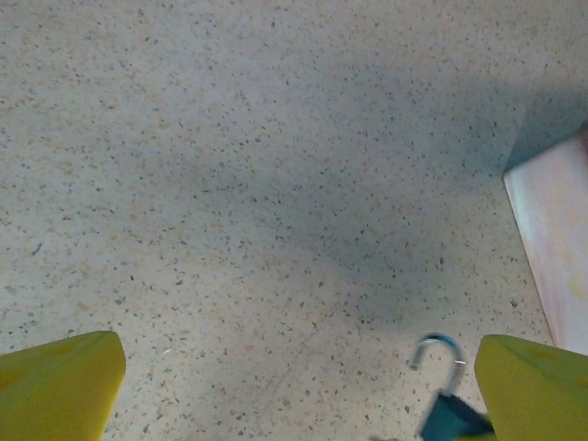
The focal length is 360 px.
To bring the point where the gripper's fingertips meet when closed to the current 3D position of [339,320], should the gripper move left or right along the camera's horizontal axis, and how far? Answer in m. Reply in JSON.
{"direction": "right", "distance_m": 0.029}

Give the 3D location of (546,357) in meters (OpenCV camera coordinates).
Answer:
(0.054, 0.029, 0.075)

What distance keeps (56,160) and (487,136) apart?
0.334m

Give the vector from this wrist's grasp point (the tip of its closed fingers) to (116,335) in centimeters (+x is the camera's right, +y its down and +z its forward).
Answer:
(-4.8, -0.4, 0.0)

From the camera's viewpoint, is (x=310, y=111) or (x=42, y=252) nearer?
(x=42, y=252)

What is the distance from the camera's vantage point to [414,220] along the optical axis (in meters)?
0.271

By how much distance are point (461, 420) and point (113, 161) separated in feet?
0.802

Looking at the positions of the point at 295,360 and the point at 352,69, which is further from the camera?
the point at 352,69

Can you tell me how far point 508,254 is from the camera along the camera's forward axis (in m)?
0.278

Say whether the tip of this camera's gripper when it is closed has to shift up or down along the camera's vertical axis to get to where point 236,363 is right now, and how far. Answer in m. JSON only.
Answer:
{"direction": "down", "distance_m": 0.053}

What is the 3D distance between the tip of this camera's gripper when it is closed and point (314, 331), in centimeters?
14.5

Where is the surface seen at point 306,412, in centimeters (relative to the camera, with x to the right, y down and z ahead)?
(0.8, 11.8, 21.7)

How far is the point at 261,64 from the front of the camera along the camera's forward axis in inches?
11.21

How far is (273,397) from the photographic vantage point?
216 mm

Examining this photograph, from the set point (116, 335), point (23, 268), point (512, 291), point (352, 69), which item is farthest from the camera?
point (352, 69)

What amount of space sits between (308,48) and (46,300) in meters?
0.264

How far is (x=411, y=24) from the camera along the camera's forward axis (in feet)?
1.082

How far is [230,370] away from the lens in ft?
0.709

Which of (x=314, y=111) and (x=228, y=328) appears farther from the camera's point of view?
(x=314, y=111)

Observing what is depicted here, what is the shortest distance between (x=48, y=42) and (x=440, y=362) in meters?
0.358

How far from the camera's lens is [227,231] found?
241 millimetres

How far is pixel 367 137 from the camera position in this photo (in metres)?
0.284

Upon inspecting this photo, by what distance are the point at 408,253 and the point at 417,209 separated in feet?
0.118

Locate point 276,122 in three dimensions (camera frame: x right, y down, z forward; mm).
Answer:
(-14, -74, 272)

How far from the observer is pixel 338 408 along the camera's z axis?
222mm

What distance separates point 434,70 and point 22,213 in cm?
33.7

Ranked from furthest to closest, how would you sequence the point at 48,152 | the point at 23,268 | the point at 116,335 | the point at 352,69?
the point at 352,69
the point at 48,152
the point at 23,268
the point at 116,335
